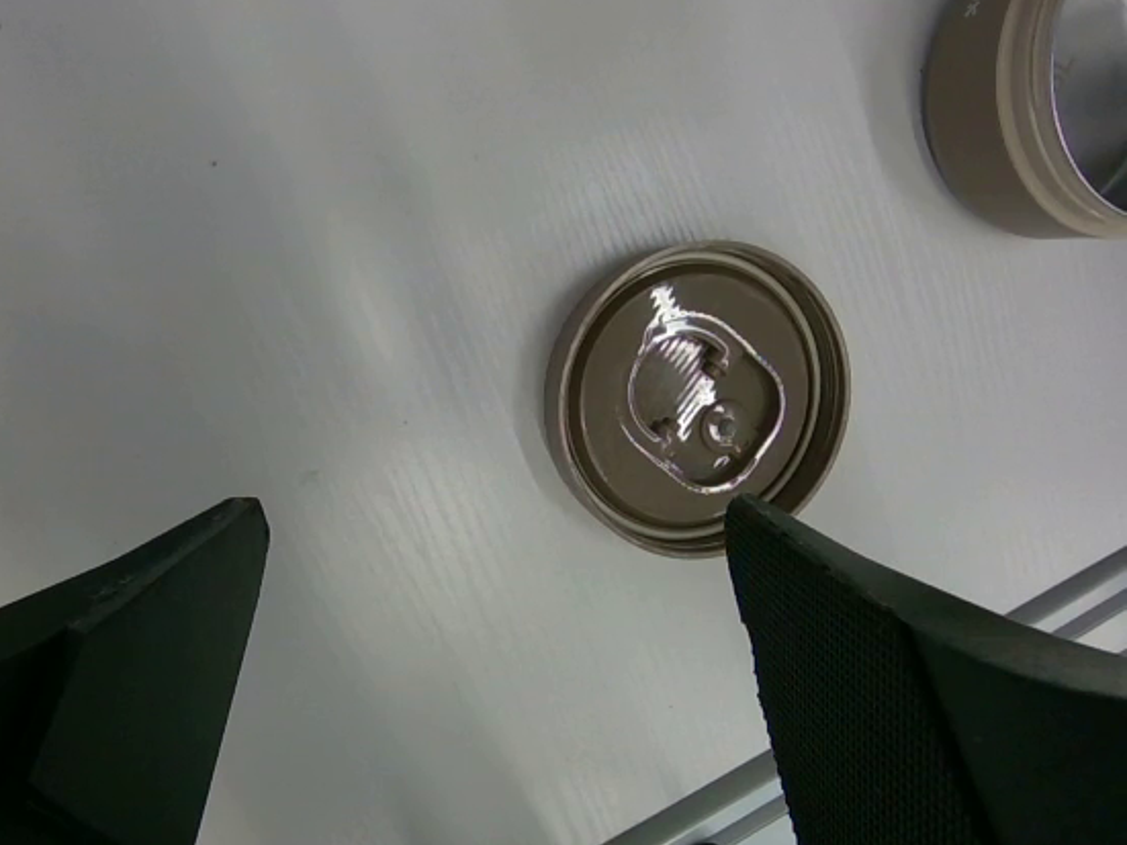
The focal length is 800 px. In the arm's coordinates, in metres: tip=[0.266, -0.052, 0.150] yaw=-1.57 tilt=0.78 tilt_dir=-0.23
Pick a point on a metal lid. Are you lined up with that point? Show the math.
Metal lid: pixel (698, 391)
Where the gripper would land if it went straight down: (408, 428)
Gap right in the picture ≈ 0.108 m
Gap up in the picture ≈ 0.010 m
Picture right, in the arm's axes = (cos(yaw), sin(yaw)) = (cos(-1.57), sin(-1.57)) = (0.001, -1.000)
Picture up, in the arm's axes = (-sin(yaw), cos(yaw)) = (1.000, 0.001)
Move = gap right × picture right + gap up × picture up = 0.108 × (0.001, -1.000) + 0.010 × (1.000, 0.001) = (0.010, -0.108) m
Goal = tip + move = (0.266, -0.052) + (0.010, -0.108) = (0.276, -0.160) m
Length of the move = √(0.010² + (-0.108)²) = 0.108 m
Lined up (within 0.02 m)? 0.108 ≥ 0.02, so no
